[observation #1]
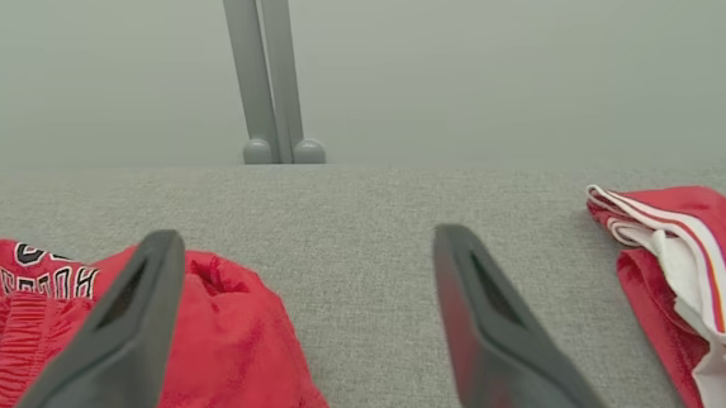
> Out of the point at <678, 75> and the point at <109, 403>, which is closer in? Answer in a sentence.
It's the point at <109, 403>.
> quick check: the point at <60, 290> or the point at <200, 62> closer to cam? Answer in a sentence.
The closer one is the point at <60, 290>.
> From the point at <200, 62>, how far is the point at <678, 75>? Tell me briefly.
Close to 0.545 meters.
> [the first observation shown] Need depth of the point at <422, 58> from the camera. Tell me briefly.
Looks like 0.726 meters.
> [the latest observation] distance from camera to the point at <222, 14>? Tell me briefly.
Close to 0.729 meters.
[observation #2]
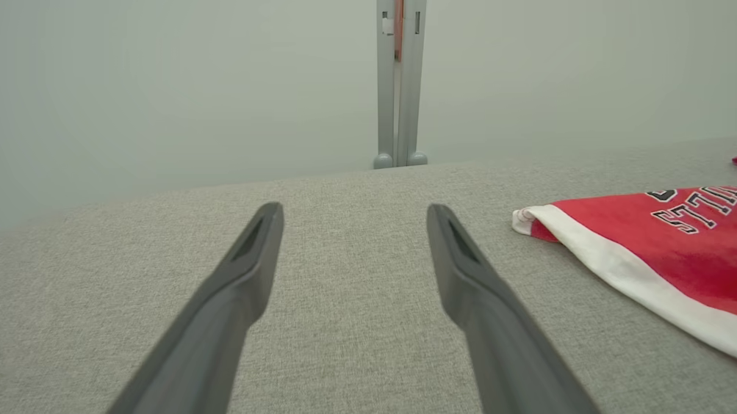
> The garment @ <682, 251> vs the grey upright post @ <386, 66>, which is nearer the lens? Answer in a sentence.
It's the garment.
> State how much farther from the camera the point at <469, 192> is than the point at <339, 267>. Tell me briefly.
Close to 0.093 meters.
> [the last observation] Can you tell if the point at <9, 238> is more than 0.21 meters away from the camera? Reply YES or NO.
YES
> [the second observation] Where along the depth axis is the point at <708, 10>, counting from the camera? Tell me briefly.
0.692 meters from the camera.
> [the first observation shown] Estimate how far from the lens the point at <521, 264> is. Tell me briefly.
0.350 meters from the camera.
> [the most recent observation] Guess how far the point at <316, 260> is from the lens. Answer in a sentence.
It's roughly 0.268 meters from the lens.
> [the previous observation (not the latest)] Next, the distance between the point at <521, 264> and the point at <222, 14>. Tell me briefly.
About 0.523 meters, straight-line.
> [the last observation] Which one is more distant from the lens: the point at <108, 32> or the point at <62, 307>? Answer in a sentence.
The farther one is the point at <108, 32>.
